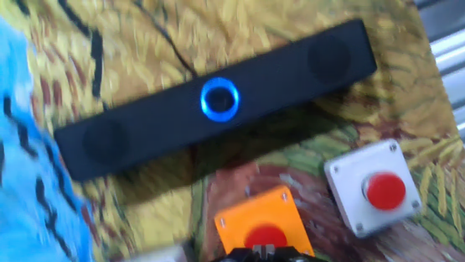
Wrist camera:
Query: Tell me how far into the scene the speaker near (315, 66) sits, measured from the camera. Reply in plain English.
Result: 0.371 m or so.
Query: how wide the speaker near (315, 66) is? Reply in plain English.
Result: About 0.056 m.
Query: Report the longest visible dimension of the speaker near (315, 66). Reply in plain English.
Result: I'd put the speaker near (315, 66) at 0.315 m.
